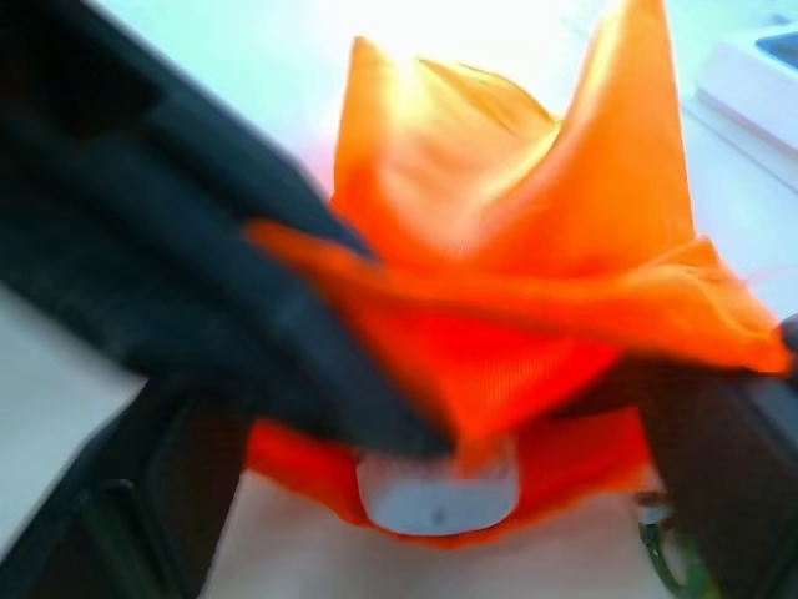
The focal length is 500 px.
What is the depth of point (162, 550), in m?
0.060
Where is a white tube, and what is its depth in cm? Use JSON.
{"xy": [435, 494], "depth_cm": 9.0}
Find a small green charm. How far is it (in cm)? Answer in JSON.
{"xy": [652, 540], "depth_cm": 11.0}
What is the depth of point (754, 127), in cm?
24.4
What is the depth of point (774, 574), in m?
0.059
